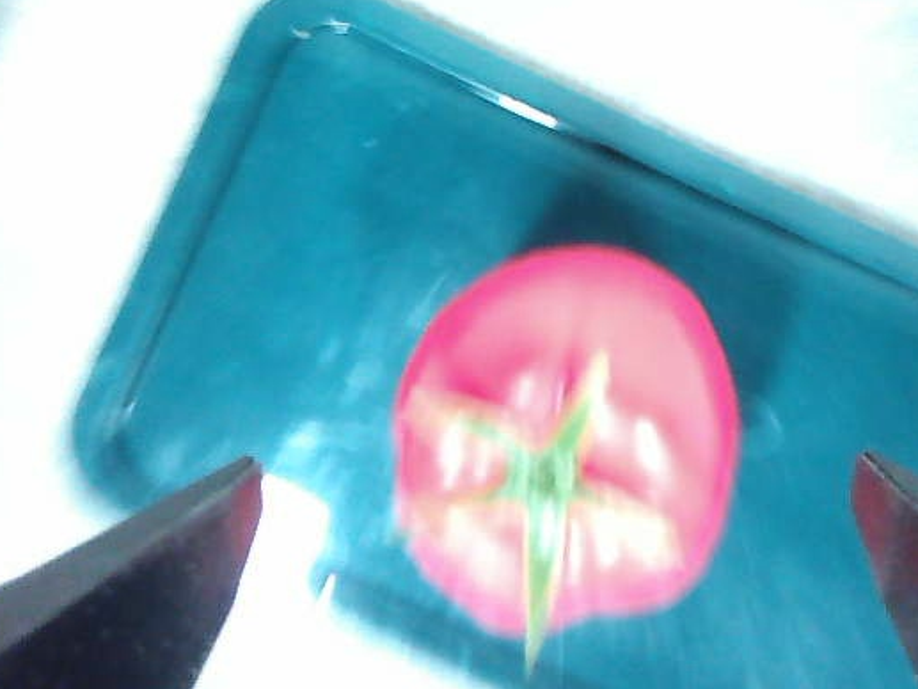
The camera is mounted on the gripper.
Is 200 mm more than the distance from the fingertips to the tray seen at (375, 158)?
yes

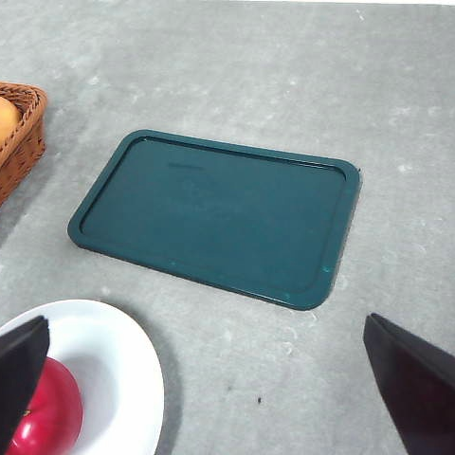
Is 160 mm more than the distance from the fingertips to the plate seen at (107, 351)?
no

